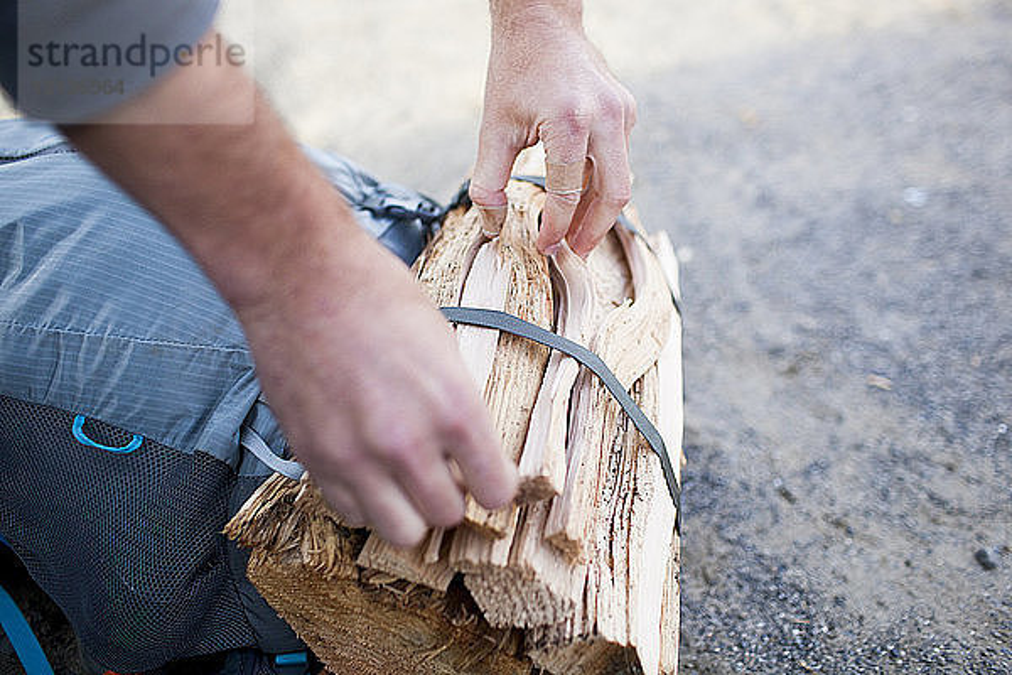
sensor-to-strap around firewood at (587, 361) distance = 66.8 cm
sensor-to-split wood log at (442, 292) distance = 74.3 cm
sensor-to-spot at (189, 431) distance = 69.5 cm
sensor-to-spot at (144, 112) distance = 47.5 cm
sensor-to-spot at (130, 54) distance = 47.6 cm
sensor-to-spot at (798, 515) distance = 94.2 cm
